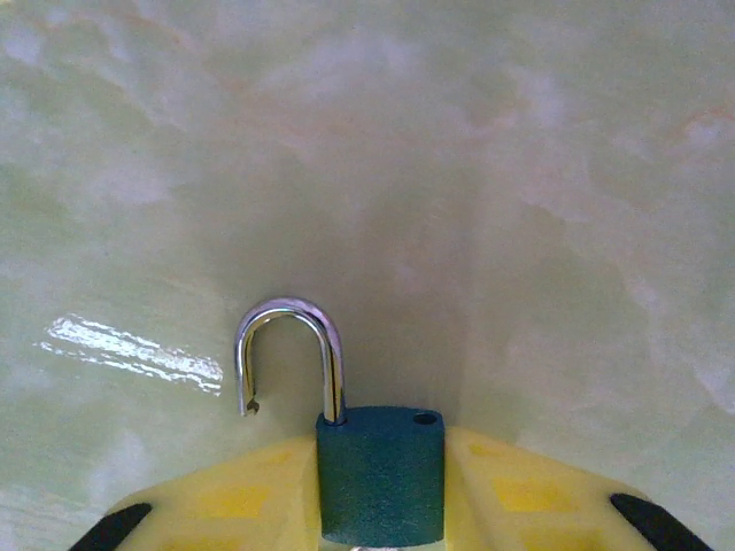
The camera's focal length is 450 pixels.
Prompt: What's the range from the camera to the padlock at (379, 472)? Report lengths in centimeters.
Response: 8.4 centimeters

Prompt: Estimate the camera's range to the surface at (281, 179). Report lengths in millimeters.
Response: 83 millimeters

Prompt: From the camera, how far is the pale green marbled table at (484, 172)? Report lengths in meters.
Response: 0.085 meters

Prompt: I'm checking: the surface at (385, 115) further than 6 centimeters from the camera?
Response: yes

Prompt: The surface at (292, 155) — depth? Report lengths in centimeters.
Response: 8.3 centimeters

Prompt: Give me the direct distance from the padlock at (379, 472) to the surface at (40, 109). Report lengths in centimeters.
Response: 9.0 centimeters

